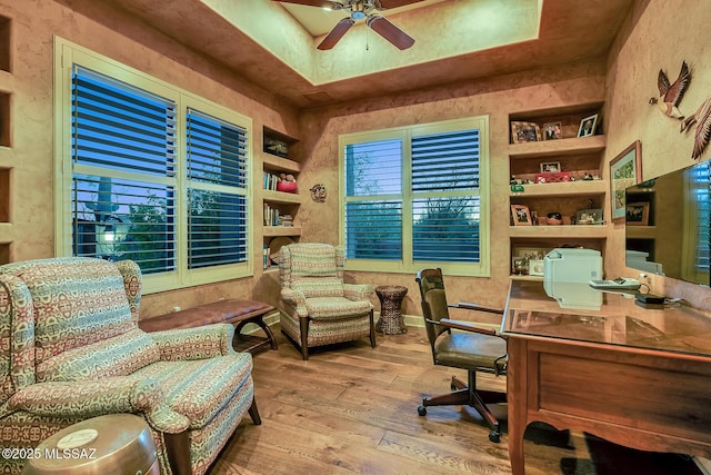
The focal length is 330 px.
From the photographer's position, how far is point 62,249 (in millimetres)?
2307

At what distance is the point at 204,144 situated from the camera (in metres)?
3.43

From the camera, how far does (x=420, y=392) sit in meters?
2.51

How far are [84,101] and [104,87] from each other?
0.22 m

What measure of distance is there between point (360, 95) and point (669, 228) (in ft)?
11.8

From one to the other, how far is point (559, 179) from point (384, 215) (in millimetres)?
2039

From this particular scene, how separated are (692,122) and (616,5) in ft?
4.71

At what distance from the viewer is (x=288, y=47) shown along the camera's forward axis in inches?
141

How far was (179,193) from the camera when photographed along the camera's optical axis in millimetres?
3145

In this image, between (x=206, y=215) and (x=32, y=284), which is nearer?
(x=32, y=284)

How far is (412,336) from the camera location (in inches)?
151

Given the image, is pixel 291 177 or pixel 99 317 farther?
pixel 291 177

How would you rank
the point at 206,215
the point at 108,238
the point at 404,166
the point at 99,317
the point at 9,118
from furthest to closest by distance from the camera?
the point at 404,166
the point at 206,215
the point at 108,238
the point at 9,118
the point at 99,317

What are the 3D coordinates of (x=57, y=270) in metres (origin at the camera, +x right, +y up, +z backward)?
(-1.48, -0.17, -1.64)

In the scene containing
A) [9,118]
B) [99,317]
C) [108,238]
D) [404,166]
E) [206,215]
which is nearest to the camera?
[99,317]

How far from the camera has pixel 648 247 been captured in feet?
6.33

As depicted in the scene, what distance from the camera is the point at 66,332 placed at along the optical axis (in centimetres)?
157

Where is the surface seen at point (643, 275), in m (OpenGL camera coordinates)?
(2.07, -0.27, -2.38)

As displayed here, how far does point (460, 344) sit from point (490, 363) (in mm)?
257

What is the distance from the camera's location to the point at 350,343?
3623 mm

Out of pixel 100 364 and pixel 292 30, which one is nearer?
pixel 100 364

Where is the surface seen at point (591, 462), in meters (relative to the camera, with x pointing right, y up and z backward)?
(1.24, -1.18, -1.74)

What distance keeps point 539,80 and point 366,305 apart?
3.11m
